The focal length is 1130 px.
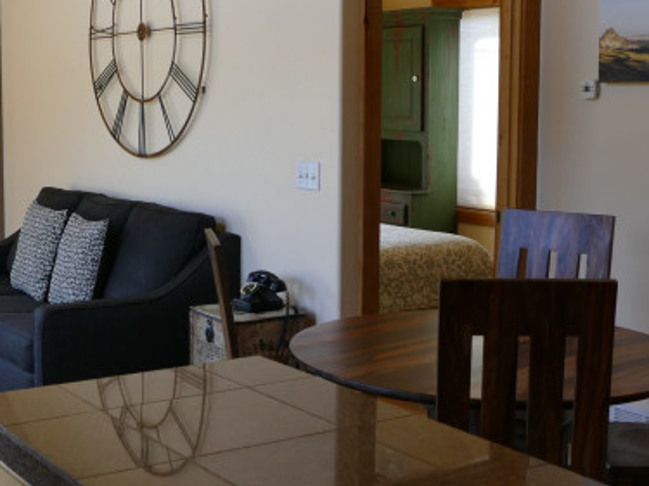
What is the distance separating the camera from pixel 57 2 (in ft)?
20.1

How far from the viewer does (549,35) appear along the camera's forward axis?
471cm

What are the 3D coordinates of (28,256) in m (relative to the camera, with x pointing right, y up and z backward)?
(-1.44, -0.07, -5.40)

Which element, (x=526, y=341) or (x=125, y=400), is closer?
(x=125, y=400)

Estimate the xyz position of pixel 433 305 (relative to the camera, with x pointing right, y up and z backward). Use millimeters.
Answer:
(477, -273, -5076)

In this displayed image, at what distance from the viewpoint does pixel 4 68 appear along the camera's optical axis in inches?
271

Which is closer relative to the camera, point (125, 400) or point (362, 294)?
point (125, 400)

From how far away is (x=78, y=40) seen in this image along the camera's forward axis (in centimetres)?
593

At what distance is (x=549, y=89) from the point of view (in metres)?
4.73

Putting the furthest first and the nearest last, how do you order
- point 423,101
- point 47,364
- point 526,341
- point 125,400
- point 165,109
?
point 423,101 > point 165,109 > point 47,364 > point 526,341 > point 125,400

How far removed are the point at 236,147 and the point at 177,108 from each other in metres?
0.53

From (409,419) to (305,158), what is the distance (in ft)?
8.87

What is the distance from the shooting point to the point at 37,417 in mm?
1685

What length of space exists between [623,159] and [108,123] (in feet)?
8.47

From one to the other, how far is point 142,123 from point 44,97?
126 cm

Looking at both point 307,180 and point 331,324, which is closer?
point 331,324

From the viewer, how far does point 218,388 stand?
1.87 m

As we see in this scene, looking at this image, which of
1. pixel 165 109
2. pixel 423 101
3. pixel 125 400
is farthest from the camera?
pixel 423 101

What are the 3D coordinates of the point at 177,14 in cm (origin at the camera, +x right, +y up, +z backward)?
(-67, 104, -505)

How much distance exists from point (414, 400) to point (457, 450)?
0.98 m

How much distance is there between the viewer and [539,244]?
3733mm

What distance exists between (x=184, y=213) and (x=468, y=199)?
2.74m

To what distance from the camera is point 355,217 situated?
13.9ft
